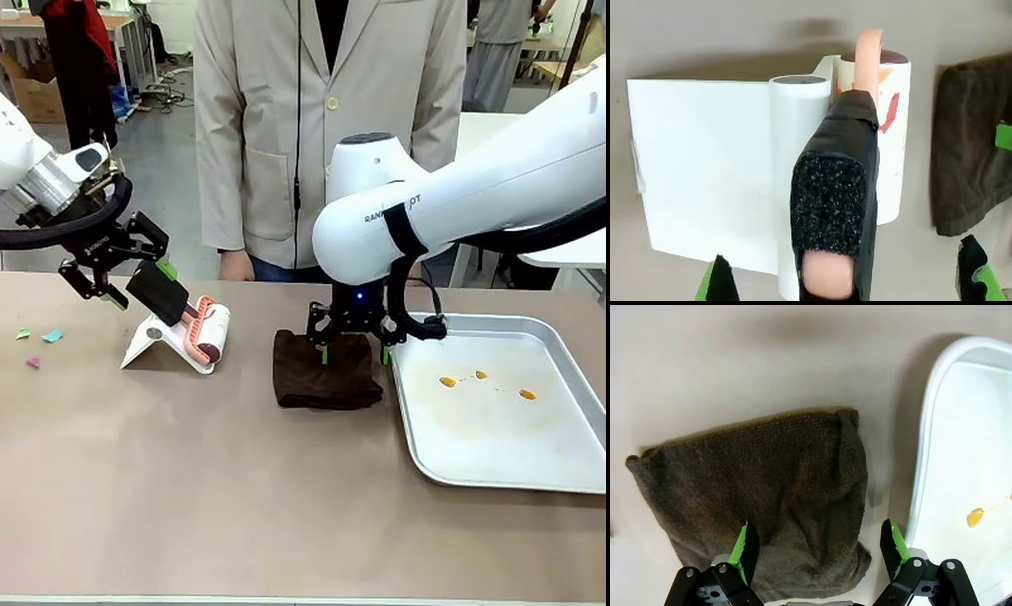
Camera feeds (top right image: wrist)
Query: If I'm looking through this camera, how far away is the surface at (887, 208) in cm?
Result: roughly 24.9 centimeters
Query: How far back from the lens is the lint roller handle at (834, 188) in cm?
Result: roughly 10.3 centimeters
Query: What's the spatial distance between the lint roller handle at (834, 188) and the surface at (838, 63) in cm?
Result: roughly 14.0 centimeters
Query: Estimate the distance from the camera to the surface at (682, 28). Measure in cm.
Result: roughly 20.8 centimeters
